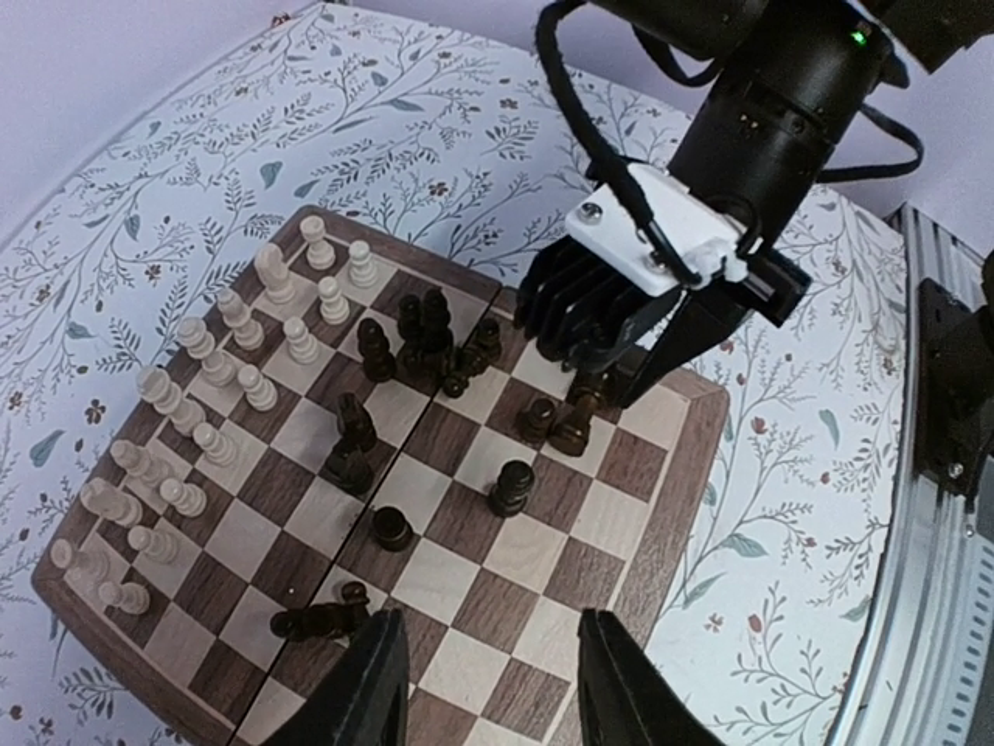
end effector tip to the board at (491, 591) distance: 133 millimeters
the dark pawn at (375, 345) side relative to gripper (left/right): Left
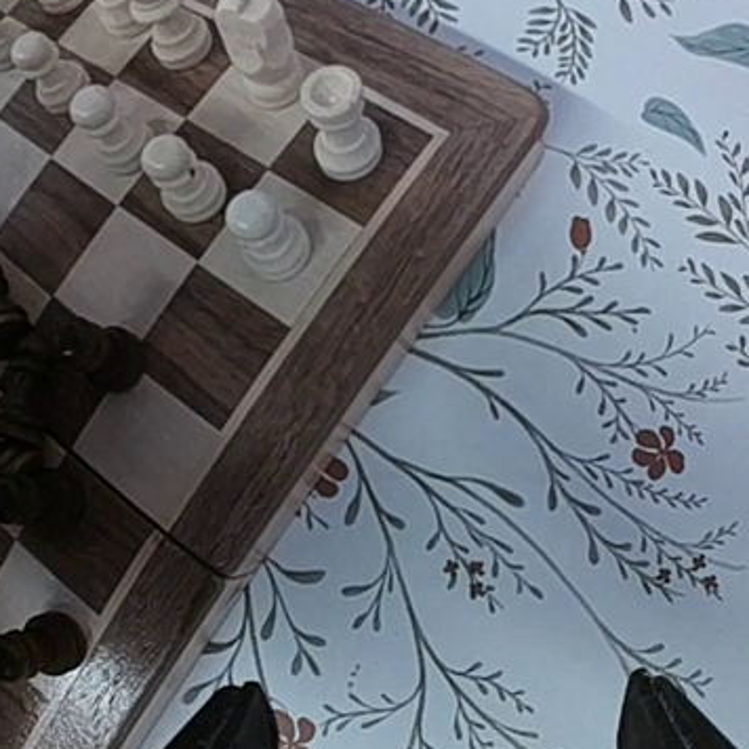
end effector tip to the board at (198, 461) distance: 91 millimeters
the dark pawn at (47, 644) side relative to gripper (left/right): Left
